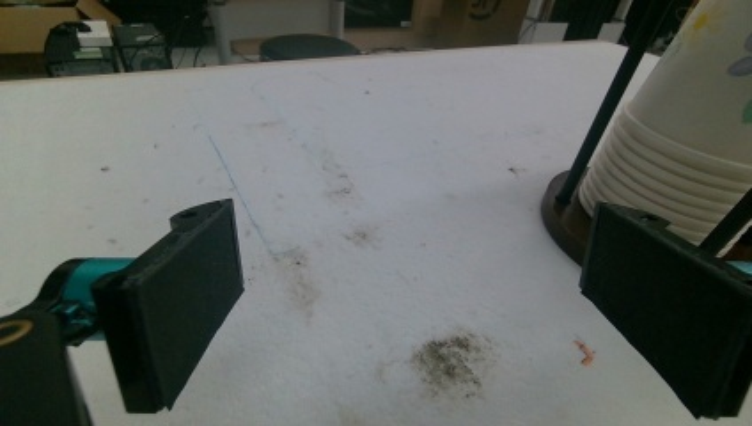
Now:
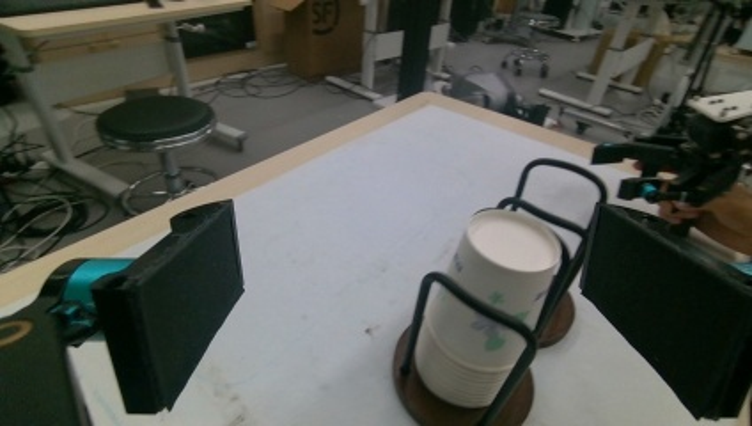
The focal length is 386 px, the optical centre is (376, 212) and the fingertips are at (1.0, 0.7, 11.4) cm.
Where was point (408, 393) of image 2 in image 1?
[565, 220]
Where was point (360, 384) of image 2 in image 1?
[500, 207]
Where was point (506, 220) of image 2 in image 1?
out of view
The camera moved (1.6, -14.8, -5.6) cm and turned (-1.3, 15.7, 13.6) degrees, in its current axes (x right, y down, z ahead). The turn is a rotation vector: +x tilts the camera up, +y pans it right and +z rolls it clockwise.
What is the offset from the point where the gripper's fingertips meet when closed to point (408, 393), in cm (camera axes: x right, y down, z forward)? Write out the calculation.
In image 1: (565, 220)
Lens distortion: small
Without the rotation = (565, 220) rotated by (1.3, -15.7, -13.6) degrees = (444, 182)
Parallax in y = 182 - 393 = -211 px
Pixels from centre = 182 - 212 = -30 px
Depth = (focal length * move down - pixels from centre * move ahead) / parallax = (386 * (-14.8) - (-30) * (-5.6)) / (-211) = (-5712.8 - 168) / (-211) = -5880.8 / (-211) = 27.9 cm
Right of the camera = (x - centre x) * depth / focal length = (408 - 376) * 27.9 / 386 = 2.3 cm
Down from the camera = (y - centre y) * depth / focal length = (393 - 212) * 27.9 / 386 = 13.1 cm
From the fingertips = (right, down, depth) - fingertips = (2.3, 13.1, 27.9) - (1.0, 0.7, 11.4) = (1.3, 12.4, 16.5) cm
Between the fingers? no
